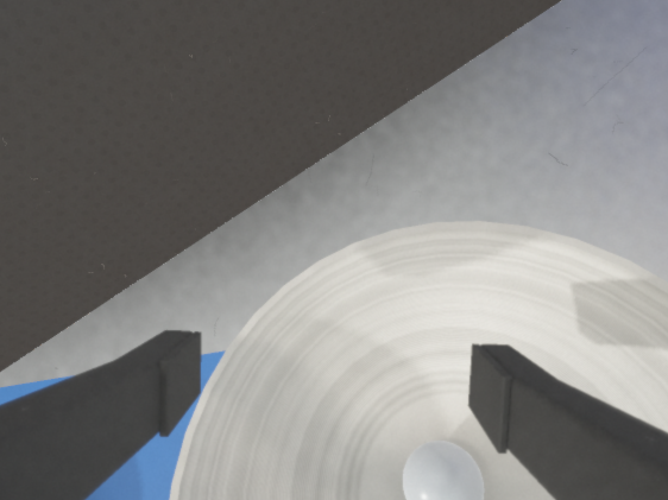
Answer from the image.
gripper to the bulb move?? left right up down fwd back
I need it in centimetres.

right 3.3 centimetres, down 3.7 centimetres, forward 0.2 centimetres

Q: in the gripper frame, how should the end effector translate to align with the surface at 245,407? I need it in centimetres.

left 3.3 centimetres, down 2.5 centimetres

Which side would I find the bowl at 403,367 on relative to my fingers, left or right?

right

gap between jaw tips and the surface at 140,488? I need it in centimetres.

12.5 centimetres

